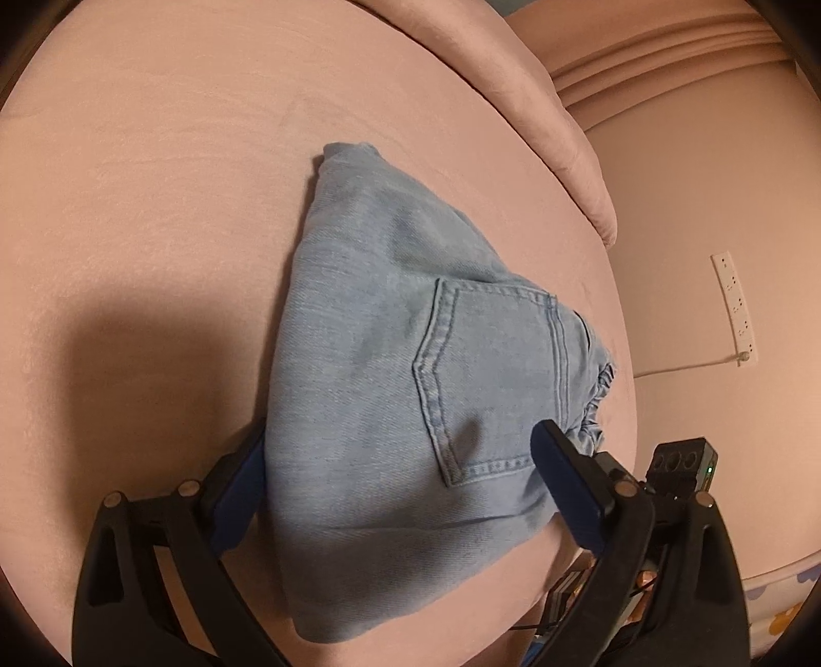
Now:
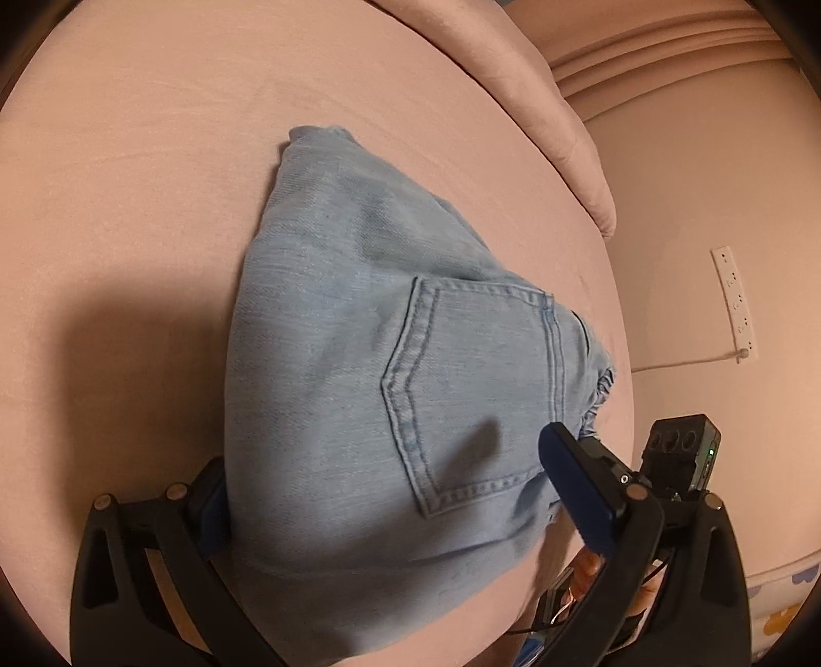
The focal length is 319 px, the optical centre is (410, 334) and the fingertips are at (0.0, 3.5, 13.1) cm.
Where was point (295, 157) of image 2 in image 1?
[334, 170]
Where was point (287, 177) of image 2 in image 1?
[329, 188]
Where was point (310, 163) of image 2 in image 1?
[349, 177]
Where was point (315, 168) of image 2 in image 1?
[355, 181]
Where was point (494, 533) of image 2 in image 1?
[509, 509]
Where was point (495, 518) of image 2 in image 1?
[509, 495]
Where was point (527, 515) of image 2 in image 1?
[538, 493]
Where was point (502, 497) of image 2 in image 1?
[514, 476]
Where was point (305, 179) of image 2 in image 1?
[346, 191]
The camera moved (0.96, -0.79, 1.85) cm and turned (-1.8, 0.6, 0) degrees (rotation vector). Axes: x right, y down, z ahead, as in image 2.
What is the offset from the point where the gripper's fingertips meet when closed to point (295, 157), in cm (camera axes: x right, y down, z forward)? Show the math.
Match in image 1: (334, 170)
Lens distortion: too large to triangulate
Estimated depth ≈ 11.6 cm
Right of the camera ≈ -5.0 cm
Down from the camera ≈ -7.7 cm
Offset = (right, down, depth) − fingertips = (-5.0, -7.7, 11.6) − (0.0, 3.5, 13.1) = (-5.0, -11.2, -1.5) cm
If I closed now, would that point be between the fingertips? no
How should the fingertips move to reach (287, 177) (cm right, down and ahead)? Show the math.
Match in image 1: (329, 188)
Lens distortion: too large to triangulate
Estimated depth ≈ 11.3 cm
Right of the camera ≈ -5.1 cm
Down from the camera ≈ -6.5 cm
Offset = (right, down, depth) − fingertips = (-5.1, -6.5, 11.3) − (0.0, 3.5, 13.1) = (-5.1, -10.0, -1.8) cm
If I closed now, would that point be between the fingertips? no
